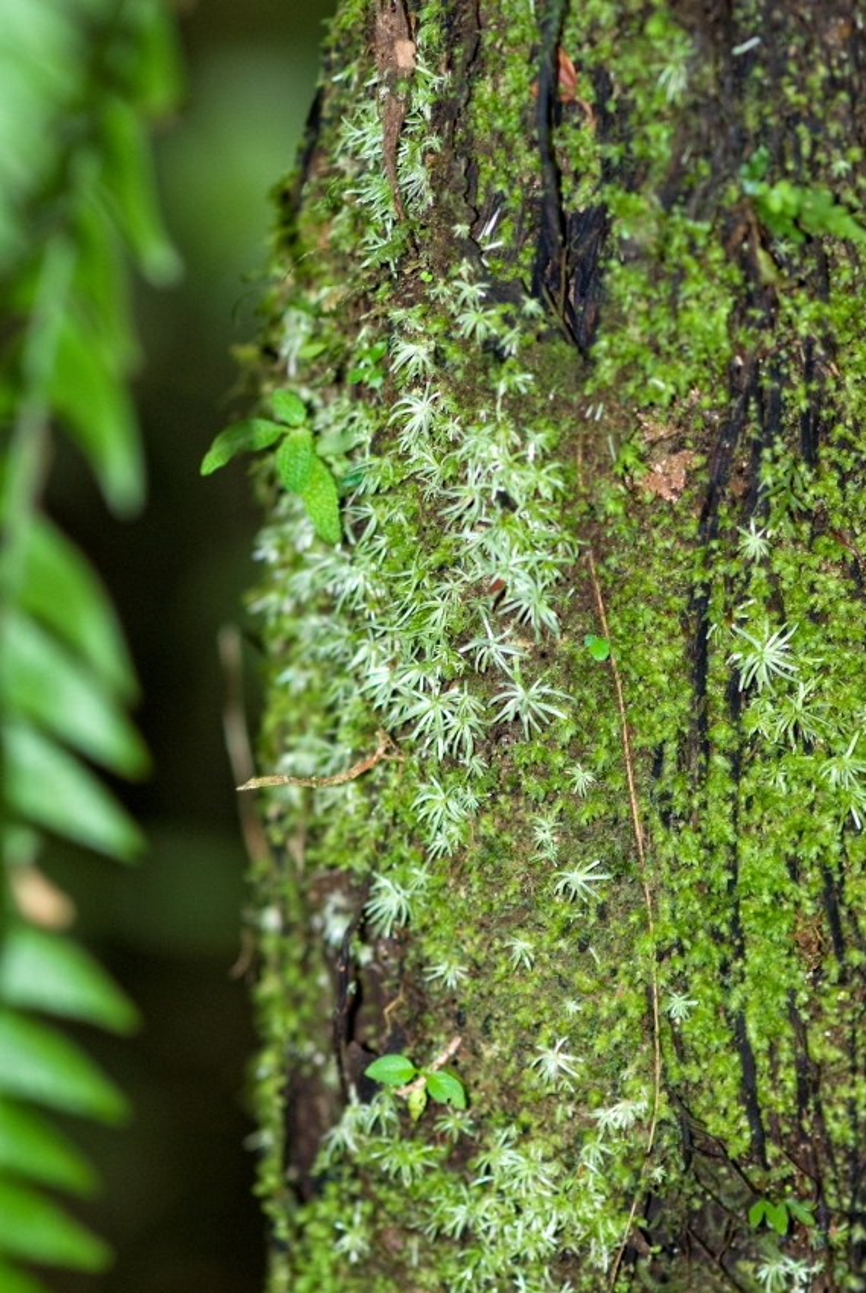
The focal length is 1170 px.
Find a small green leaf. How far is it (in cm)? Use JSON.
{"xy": [99, 412], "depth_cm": 17.3}
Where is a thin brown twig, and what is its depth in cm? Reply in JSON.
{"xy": [649, 914], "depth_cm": 21.7}
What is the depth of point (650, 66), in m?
0.200
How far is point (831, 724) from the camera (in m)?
0.215
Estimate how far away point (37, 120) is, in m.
0.185
